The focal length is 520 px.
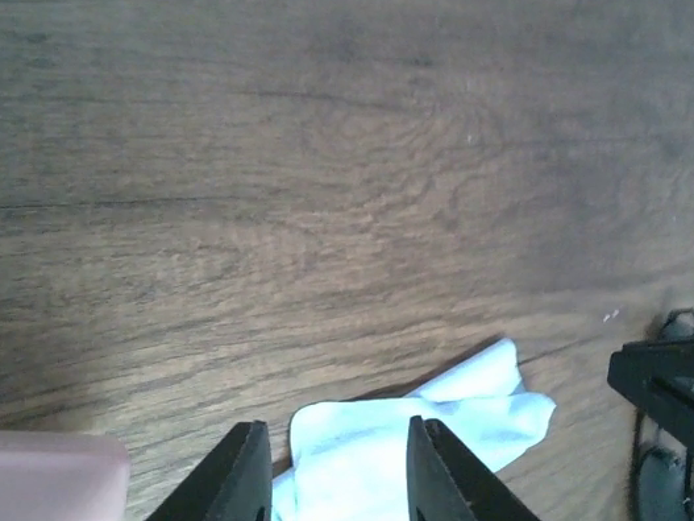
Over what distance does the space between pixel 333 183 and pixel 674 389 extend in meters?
0.16

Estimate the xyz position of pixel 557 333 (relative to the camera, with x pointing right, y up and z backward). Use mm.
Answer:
(112, -39, -277)

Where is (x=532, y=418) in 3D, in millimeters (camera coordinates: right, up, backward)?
(89, -76, -249)

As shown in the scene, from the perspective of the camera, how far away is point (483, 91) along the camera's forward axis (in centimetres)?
27.2

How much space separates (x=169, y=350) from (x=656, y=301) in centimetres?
28.2

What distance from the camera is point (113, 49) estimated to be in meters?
0.20

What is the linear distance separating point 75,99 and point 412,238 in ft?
0.49

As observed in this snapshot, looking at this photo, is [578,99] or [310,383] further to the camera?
[578,99]

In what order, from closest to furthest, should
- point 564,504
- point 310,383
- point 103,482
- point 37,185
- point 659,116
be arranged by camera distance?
point 103,482
point 37,185
point 310,383
point 564,504
point 659,116

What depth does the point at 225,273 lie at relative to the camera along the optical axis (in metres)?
0.20

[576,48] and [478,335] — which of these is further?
[576,48]

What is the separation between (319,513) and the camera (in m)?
0.20

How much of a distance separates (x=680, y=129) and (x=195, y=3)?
1.023 ft

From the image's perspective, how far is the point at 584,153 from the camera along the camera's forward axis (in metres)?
0.30

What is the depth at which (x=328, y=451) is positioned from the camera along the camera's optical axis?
207 mm

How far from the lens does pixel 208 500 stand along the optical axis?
6.4cm

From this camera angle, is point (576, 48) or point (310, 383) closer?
point (310, 383)

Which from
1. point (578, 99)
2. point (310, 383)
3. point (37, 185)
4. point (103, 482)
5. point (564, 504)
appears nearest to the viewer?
point (103, 482)

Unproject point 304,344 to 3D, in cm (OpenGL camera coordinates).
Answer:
(-1.8, -3.5, -21.6)

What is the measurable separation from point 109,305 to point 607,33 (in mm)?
323

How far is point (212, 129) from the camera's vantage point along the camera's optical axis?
209 millimetres

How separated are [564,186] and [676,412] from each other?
139 mm

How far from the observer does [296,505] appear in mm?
198
